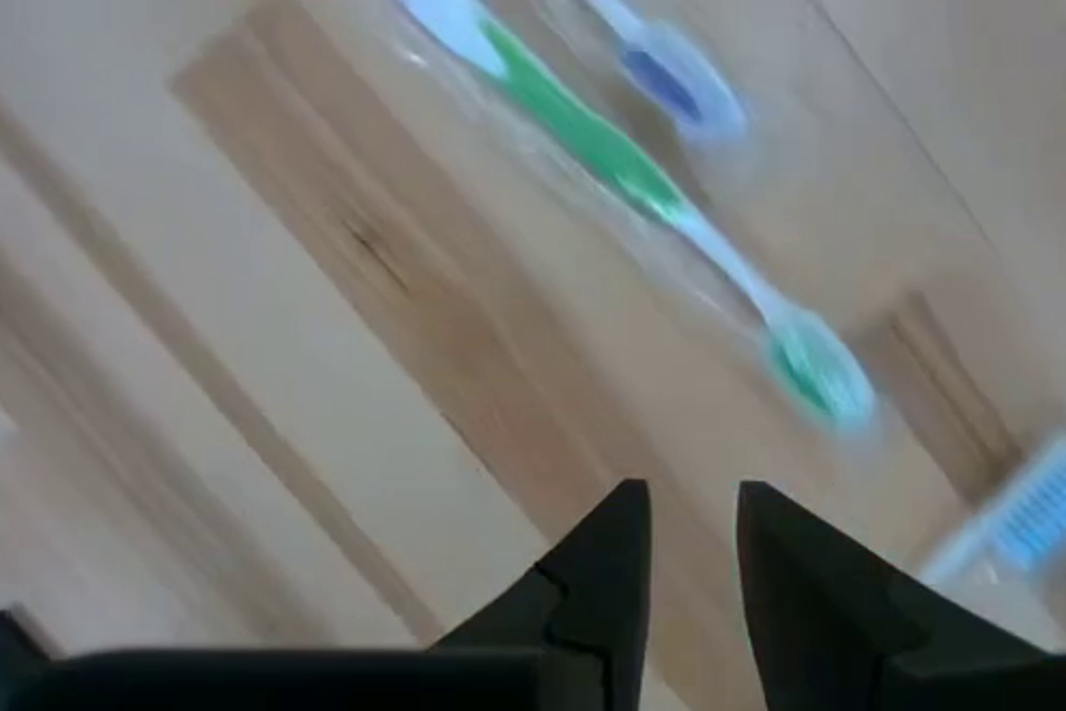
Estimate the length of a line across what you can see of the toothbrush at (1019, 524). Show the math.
Physical size ≈ 2.1 cm
Opposite edges: (995, 499), (1051, 558)
Apparent size = √((1051 - 995)² + (558 - 499)²) = 81 px
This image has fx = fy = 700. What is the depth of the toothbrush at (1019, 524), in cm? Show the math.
Distance from the camera = focal length × physical size / apparent size = 700 × 2.1 / 81 = 18.1 cm
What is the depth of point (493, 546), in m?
0.18
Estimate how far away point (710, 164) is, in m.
0.17
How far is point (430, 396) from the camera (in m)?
0.17
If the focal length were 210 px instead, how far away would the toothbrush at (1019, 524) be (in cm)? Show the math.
Distance from the camera = focal length × physical size / apparent size = 210 × 2.1 / 81 = 5.4 cm
